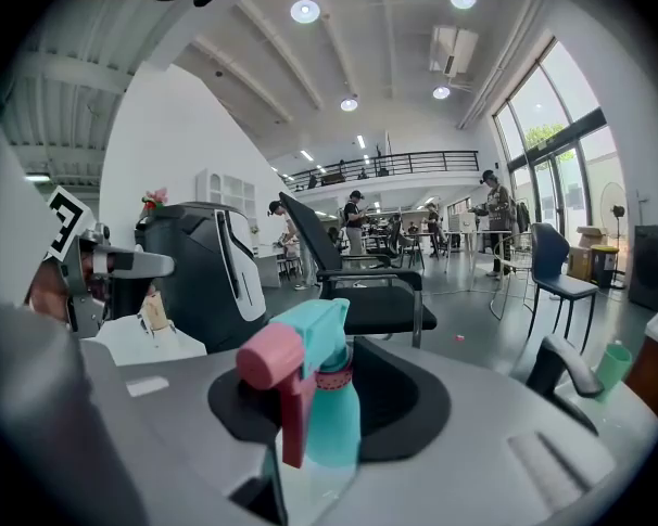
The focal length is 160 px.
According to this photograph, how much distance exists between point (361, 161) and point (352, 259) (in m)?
5.341

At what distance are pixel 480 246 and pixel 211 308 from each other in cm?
598.8

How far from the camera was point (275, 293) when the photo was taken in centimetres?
233.2

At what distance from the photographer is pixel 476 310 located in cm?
115.8

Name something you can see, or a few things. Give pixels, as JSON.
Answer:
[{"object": "spray bottle", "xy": [326, 402]}]

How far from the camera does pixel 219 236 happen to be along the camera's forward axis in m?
0.848

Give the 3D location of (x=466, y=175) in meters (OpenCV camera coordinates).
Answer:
(4.133, -2.616, 3.677)

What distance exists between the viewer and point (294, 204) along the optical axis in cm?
64.3

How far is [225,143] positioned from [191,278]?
255.8 centimetres

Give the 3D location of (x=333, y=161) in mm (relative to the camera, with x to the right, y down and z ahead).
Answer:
(195, -4248, 6147)

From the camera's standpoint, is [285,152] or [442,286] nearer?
[442,286]

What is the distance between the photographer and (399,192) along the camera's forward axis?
4860 millimetres

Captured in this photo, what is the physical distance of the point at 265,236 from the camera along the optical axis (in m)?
2.939

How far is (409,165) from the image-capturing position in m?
4.375

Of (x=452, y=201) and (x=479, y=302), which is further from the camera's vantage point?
(x=452, y=201)

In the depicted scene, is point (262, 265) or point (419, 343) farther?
point (262, 265)

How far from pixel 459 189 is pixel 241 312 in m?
6.377

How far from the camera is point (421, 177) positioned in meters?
4.174
